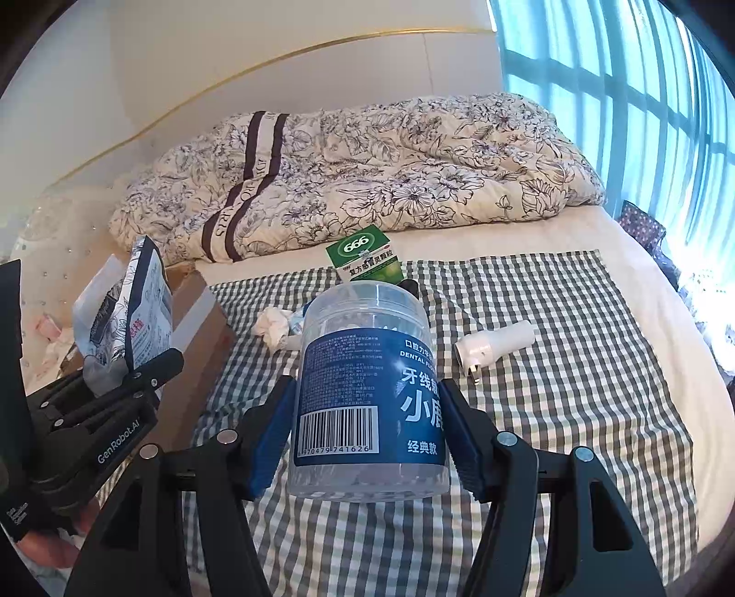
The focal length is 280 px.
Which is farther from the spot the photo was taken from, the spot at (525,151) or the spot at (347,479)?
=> the spot at (525,151)
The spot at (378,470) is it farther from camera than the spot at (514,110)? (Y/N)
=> N
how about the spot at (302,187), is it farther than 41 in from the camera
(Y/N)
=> N
